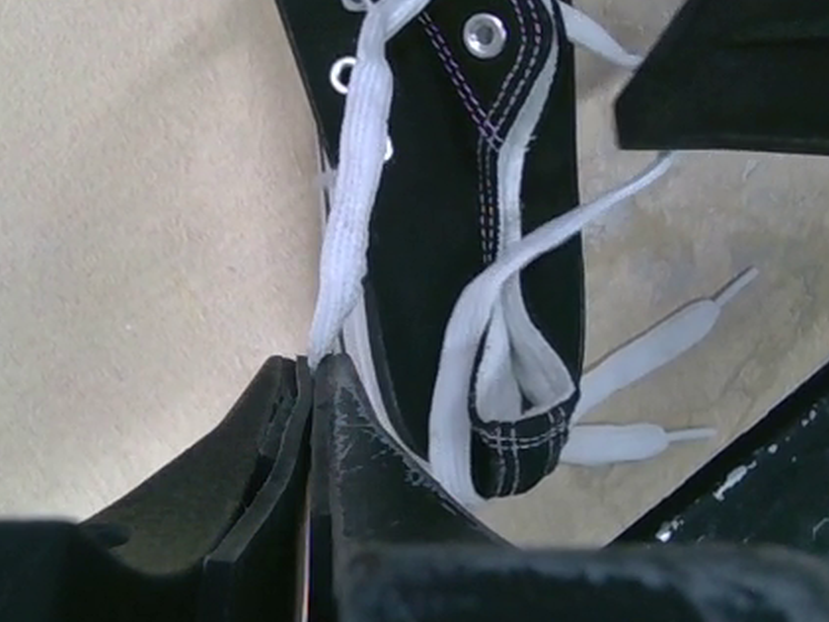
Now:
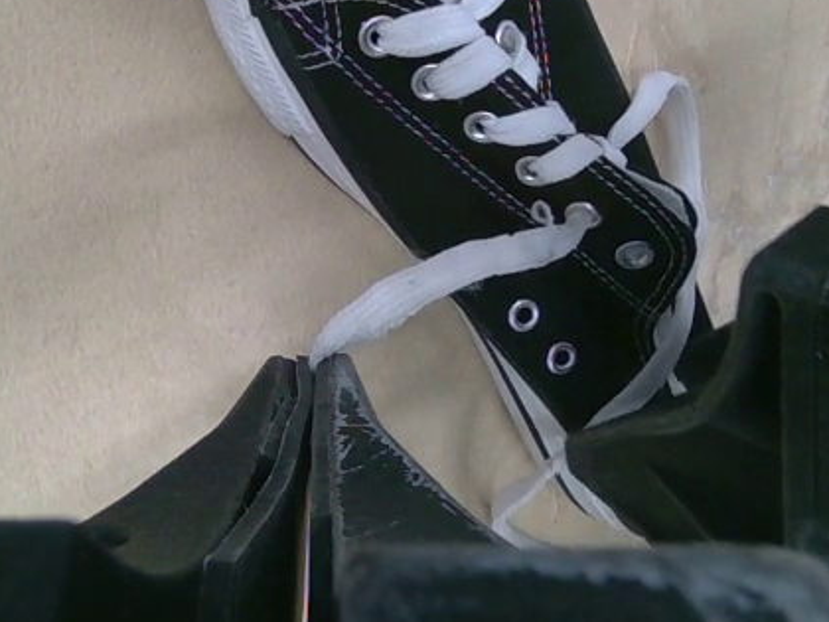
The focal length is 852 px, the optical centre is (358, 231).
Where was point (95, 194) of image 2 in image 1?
out of view
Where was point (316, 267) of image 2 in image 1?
[80, 185]
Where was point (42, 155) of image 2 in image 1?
out of view
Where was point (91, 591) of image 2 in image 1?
on the gripper
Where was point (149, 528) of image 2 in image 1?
on the gripper
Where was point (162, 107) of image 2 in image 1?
out of view
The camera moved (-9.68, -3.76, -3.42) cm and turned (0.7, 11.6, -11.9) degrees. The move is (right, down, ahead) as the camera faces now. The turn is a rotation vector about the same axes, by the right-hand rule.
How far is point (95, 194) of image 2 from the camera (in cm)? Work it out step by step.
In image 1: out of view, so can't triangulate
Depth by eye ≈ 20.5 cm
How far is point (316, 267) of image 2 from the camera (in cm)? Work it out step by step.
In image 1: (80, 185)
Lens distortion: small
Without the rotation = (80, 185) rotated by (-0.7, -11.6, 11.9) degrees = (-109, 111)
Disparity in x = -109 - 316 = -425 px
Pixels from centre = -109 - 358 = -467 px
Depth = (focal length × move right - pixels from centre × move ahead) / disparity = (852 × (-9.68) - (-467) × (-3.42)) / (-425) = (-8247.36 - 1597.14) / (-425) = -9844.5 / (-425) = 23.2 cm
